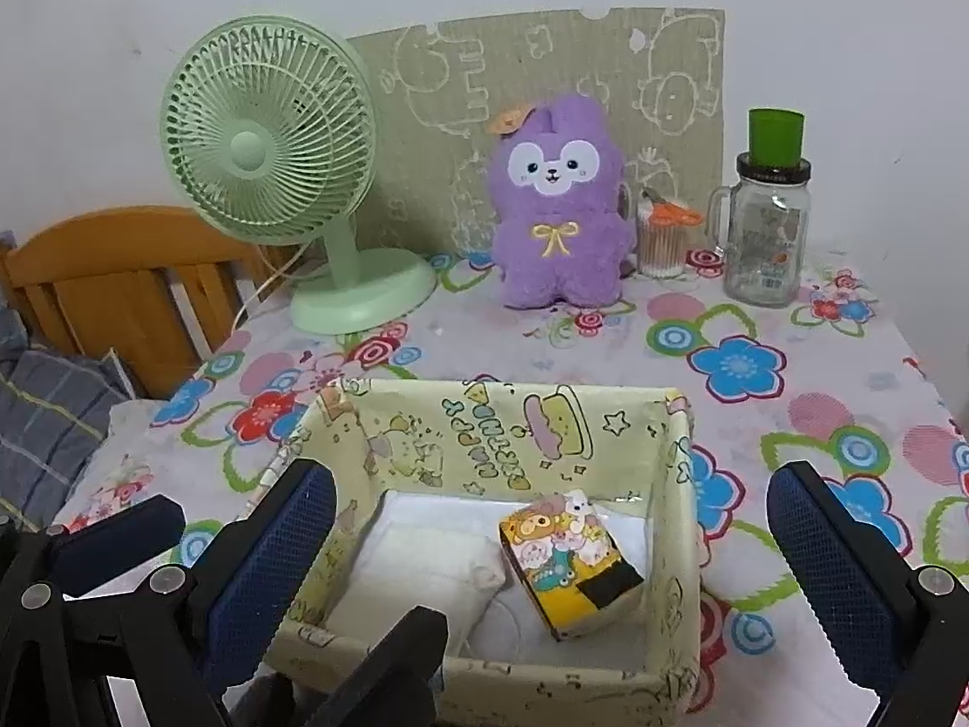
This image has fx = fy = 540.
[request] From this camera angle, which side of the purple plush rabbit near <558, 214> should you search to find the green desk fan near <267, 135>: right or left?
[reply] left
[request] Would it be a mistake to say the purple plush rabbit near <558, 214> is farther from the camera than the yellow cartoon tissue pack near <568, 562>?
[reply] no
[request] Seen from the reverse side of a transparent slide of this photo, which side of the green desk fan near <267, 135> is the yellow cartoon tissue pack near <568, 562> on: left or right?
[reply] left
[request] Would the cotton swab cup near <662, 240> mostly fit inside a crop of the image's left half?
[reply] no
